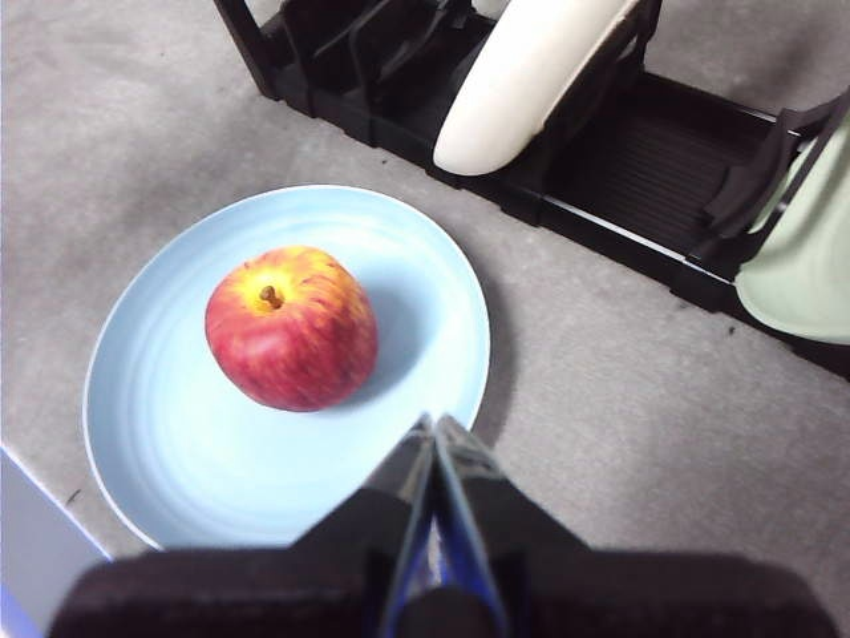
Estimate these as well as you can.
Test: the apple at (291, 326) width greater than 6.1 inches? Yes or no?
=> No.
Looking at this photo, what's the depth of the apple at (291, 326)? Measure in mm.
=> 243 millimetres.
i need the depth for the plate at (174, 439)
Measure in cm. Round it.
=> 30 centimetres.
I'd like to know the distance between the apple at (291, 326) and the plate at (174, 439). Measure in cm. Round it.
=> 10 centimetres.
